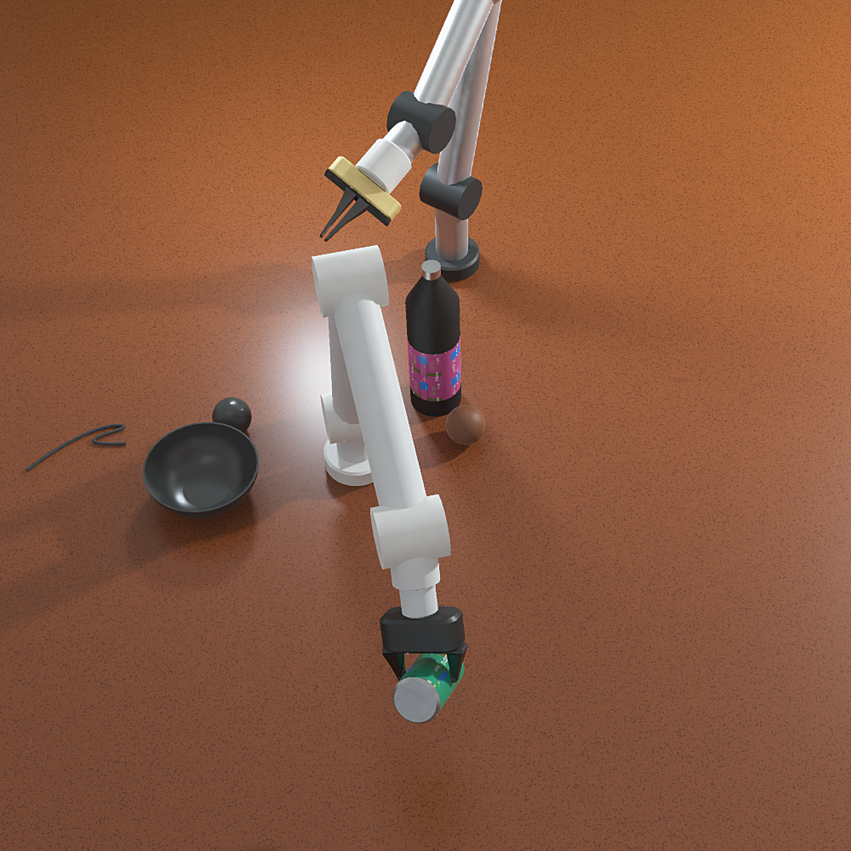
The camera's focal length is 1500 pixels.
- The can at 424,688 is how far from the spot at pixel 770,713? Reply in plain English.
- Estimated: 0.56 m.
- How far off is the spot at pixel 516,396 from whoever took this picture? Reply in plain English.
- Estimated at 2.59 m.
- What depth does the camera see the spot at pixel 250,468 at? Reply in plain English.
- It's 2.46 m away.
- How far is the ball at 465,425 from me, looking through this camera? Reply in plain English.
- Depth: 2.47 m.
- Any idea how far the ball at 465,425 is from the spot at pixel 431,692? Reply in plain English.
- Roughly 0.63 m in a straight line.
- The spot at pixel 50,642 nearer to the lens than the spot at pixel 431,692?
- No
